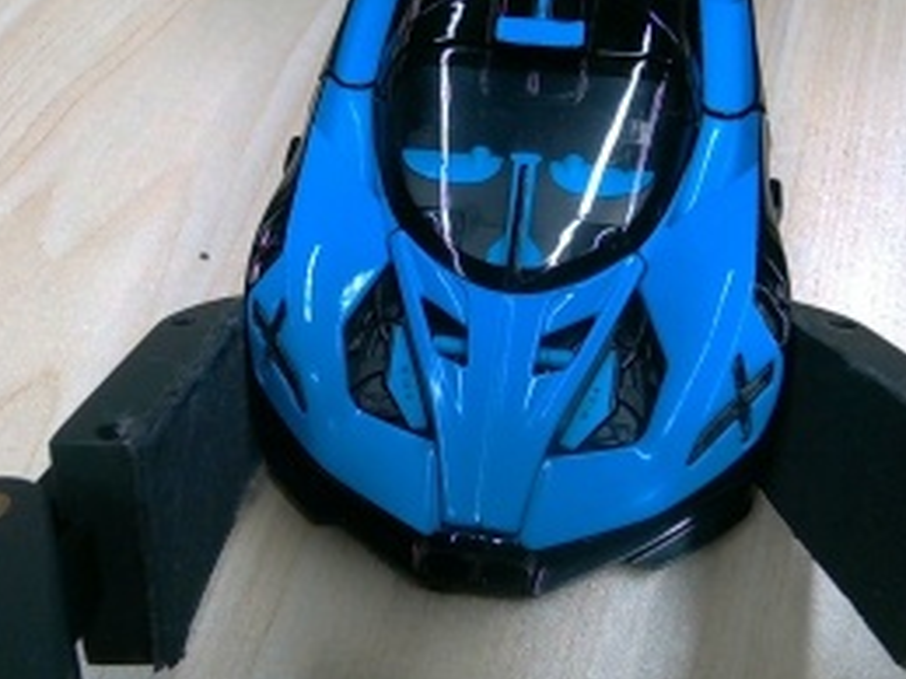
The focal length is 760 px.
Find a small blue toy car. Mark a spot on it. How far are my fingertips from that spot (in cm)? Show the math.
Where the fingertips would meet: pixel (502, 341), depth ~ 11.2 cm
Small blue toy car: pixel (519, 302), depth ~ 8.1 cm
Forward = object depth - fingertip depth = 8.1 - 11.2 = -3.1 cm
Right of the fingertips ~ -0.1 cm
Down from the fingertips ~ -0.6 cm
Distance = sqrt(forward**2 + right**2 + down**2) = sqrt((-3.1)**2 + (-0.1)**2 + (-0.6)**2) = 3.2 cm
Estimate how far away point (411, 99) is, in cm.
9.1
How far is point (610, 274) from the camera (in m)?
0.081
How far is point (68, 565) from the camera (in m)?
0.060
